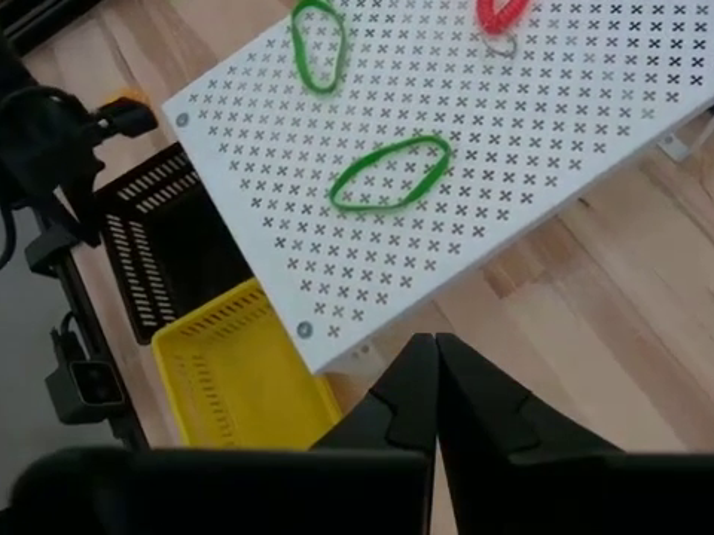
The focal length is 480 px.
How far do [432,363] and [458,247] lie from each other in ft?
0.610

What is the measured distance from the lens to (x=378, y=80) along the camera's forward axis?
309mm

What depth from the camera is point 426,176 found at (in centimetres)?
27.2

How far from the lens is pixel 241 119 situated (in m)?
0.324

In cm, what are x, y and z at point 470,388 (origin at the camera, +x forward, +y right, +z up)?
(7.6, 1.8, -1.9)

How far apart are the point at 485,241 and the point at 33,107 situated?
0.316m

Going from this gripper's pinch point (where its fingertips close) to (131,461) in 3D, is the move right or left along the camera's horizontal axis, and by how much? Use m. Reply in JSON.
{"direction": "left", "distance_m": 0.034}

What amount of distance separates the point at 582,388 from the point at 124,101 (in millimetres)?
433

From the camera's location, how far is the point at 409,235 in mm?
273

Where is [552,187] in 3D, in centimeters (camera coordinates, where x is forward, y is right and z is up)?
(25.9, 10.7, 4.4)

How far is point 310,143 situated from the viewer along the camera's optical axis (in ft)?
1.011

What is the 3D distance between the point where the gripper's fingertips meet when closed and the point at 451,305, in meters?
0.291

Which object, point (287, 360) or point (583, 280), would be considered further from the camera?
point (287, 360)

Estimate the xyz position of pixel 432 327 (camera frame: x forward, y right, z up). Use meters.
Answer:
(0.392, 0.062, -0.049)

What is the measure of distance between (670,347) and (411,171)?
0.238 meters

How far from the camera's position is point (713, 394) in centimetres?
32.8

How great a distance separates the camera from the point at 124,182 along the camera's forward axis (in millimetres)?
450

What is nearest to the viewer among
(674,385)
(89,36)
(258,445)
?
(674,385)

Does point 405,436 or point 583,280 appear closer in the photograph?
point 405,436

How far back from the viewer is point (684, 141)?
37.6cm

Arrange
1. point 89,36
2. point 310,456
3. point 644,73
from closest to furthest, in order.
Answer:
point 310,456 → point 644,73 → point 89,36

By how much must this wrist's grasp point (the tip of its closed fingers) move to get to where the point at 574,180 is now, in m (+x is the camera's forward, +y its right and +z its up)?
(0.148, 0.101, 0.067)

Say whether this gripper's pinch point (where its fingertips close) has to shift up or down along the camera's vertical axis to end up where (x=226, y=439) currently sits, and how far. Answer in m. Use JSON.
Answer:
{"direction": "down", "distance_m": 0.120}

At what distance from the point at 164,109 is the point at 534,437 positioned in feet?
1.146

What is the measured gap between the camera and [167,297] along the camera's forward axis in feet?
1.466

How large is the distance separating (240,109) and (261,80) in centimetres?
2.4

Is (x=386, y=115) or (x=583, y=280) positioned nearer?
(x=386, y=115)
